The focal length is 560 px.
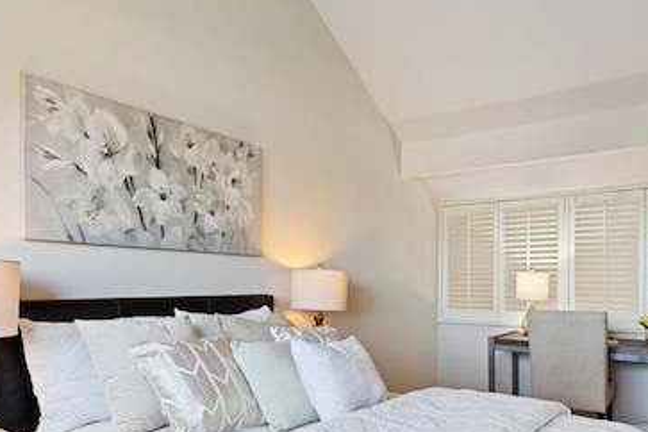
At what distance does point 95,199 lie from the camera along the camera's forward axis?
8.18 ft

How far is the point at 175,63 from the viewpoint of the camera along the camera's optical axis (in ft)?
9.71

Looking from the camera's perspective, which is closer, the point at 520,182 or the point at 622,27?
the point at 622,27

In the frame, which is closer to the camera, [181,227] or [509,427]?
[509,427]

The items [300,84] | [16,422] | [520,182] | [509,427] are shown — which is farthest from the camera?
[520,182]

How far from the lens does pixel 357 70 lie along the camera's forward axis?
4.29m

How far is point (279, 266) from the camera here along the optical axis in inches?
136

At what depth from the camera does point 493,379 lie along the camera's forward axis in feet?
13.6

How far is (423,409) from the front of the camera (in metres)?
2.02

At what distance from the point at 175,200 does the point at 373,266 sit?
1.87m

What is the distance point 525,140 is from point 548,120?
0.20 metres

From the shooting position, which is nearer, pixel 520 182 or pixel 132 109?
pixel 132 109

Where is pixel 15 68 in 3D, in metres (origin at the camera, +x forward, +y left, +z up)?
(2.32, 1.19, 0.56)

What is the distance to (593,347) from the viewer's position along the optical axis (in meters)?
3.44

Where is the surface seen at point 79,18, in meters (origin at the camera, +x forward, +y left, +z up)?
(2.56, 1.03, 0.82)

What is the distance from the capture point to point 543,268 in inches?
178

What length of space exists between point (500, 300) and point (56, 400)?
3652 mm

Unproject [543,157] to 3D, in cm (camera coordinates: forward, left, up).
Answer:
(403, -157, 40)

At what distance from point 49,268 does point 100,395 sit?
59 cm

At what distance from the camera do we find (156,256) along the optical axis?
275cm

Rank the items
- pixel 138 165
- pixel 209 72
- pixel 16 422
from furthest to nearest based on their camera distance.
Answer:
pixel 209 72
pixel 138 165
pixel 16 422

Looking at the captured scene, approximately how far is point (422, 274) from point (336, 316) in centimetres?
124

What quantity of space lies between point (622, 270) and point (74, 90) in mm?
3836
